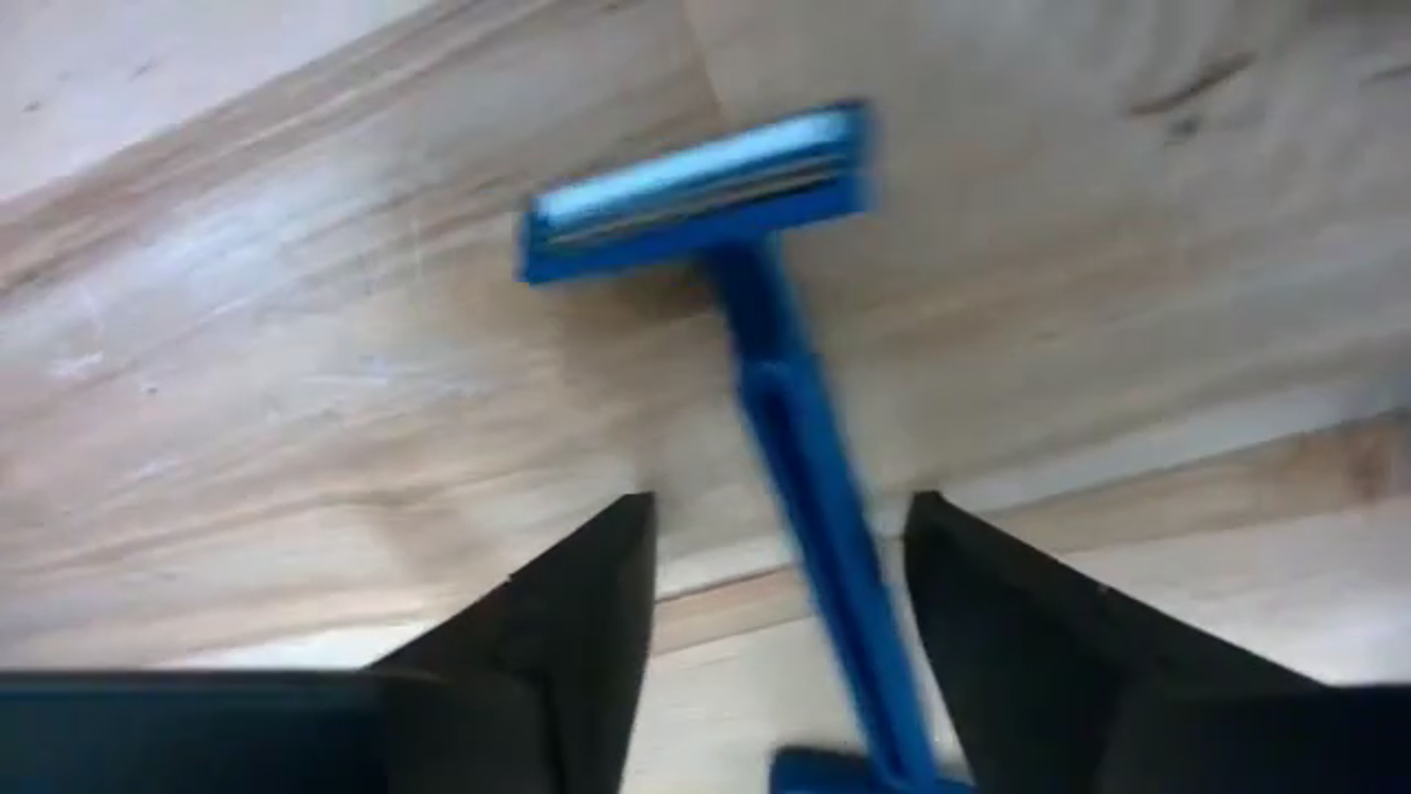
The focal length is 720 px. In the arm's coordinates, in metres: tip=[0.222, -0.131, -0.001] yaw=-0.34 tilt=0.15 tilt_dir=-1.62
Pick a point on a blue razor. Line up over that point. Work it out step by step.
Blue razor: at (697, 201)
Spot straight below the gripper: (776, 529)
Gap right in the picture ≈ -0.012 m
Gap up in the picture ≈ 0.052 m
Picture right, in the arm's axes = (cos(yaw), sin(yaw)) = (cos(-0.34), sin(-0.34)) = (0.943, -0.333)
Picture up, in the arm's axes = (-sin(yaw), cos(yaw)) = (0.333, 0.943)
Move = gap right × picture right + gap up × picture up = -0.012 × (0.943, -0.333) + 0.052 × (0.333, 0.943) = (0.006, 0.053) m
New position = tip + move = (0.222, -0.131) + (0.006, 0.053) = (0.228, -0.078) m
Length of the move = √(0.006² + 0.053²) = 0.053 m
Already lined up (within 0.02 m)? 0.053 ≥ 0.02, so no
